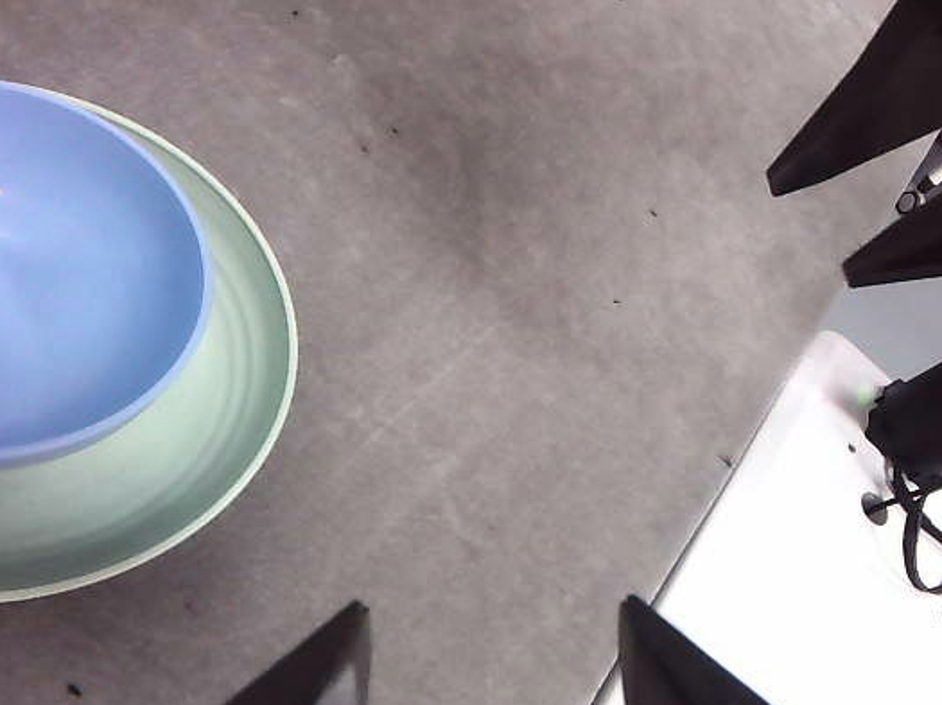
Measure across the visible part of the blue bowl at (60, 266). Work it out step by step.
True size ≈ 11.1 cm
Opposite edges: (61, 99), (61, 452)
Size in pixels = 452 − 99 = 353 px
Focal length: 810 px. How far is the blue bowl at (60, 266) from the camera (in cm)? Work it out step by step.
Distance from the camera = focal length × true size / size in pixels = 810 × 11.1 / 353 = 25.5 cm
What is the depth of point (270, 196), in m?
0.372
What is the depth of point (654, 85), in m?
0.550
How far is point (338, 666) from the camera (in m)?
0.101
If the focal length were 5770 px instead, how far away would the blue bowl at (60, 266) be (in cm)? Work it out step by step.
Distance from the camera = focal length × true size / size in pixels = 5770 × 11.1 / 353 = 181.4 cm
